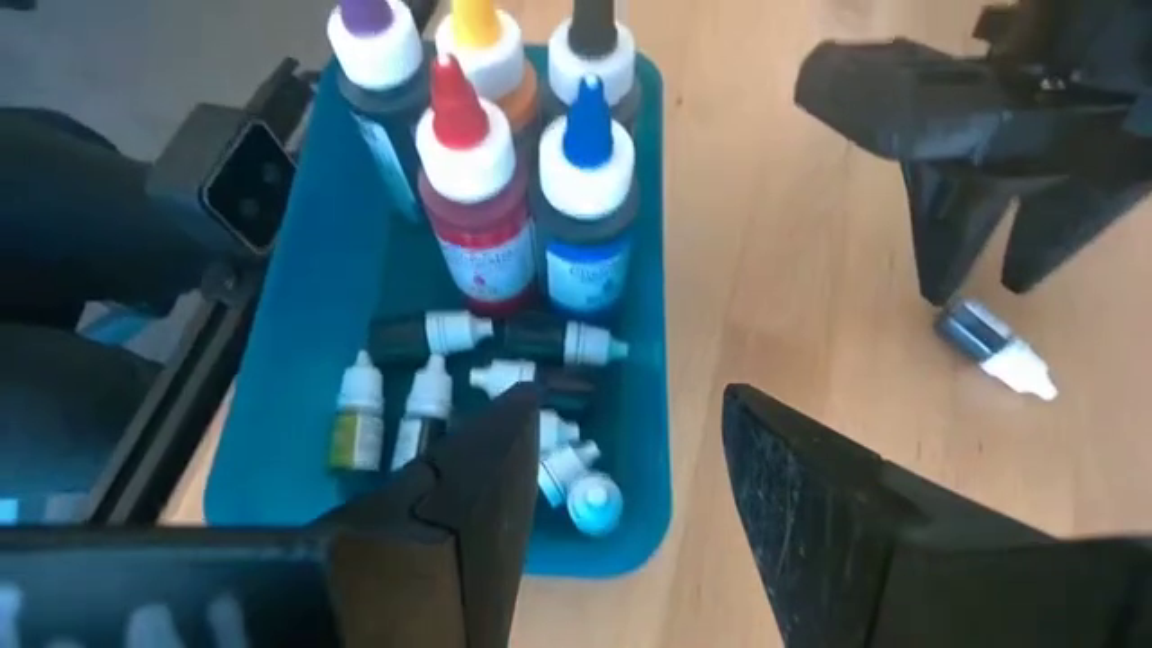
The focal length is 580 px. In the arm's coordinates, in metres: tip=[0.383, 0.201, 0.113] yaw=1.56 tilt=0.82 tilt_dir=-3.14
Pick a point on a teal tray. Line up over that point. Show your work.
Teal tray: at (290, 386)
Going straight down, the gripper lands at: (605, 514)
Gap right in the image ≈ -0.102 m
Gap up in the image ≈ 0.031 m
Image right, in the arm's axes = (cos(yaw), sin(yaw)) = (cos(1.56), sin(1.56)) = (0.011, 1.000)
Image up, in the arm's axes = (-sin(yaw), cos(yaw)) = (-1.000, 0.011)
Move = gap right × image right + gap up × image up = -0.102 × (0.011, 1.000) + 0.031 × (-1.000, 0.011) = (-0.032, -0.102) m
Goal = tip + move = (0.383, 0.201) + (-0.032, -0.102) = (0.351, 0.099) m
Distance to move = √((-0.032)² + (-0.102)²) = 0.107 m
Already lined up (within 0.02 m)? 0.107 ≥ 0.02, so no
